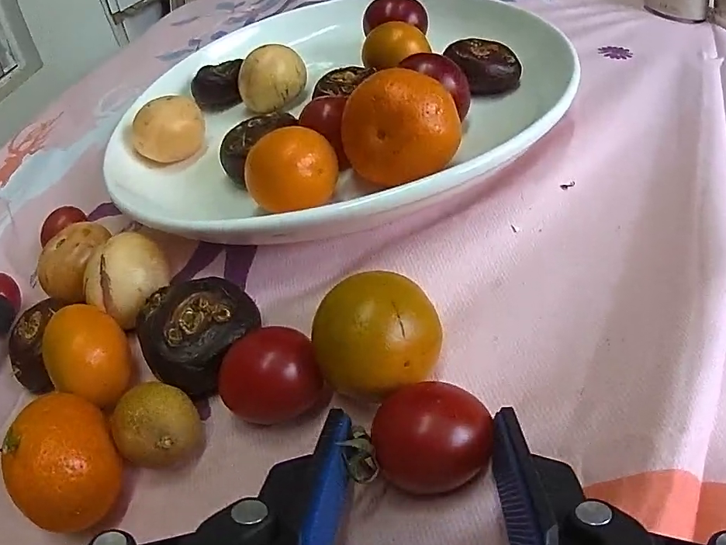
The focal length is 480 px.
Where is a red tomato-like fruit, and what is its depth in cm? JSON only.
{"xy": [430, 433], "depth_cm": 10.7}
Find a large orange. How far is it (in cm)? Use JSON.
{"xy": [401, 122], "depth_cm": 16.1}
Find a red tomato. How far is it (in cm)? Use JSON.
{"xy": [64, 216], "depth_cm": 19.2}
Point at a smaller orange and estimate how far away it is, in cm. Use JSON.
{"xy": [293, 164], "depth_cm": 16.8}
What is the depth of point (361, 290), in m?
0.127
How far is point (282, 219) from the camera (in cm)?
14.7
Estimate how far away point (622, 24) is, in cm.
32.6
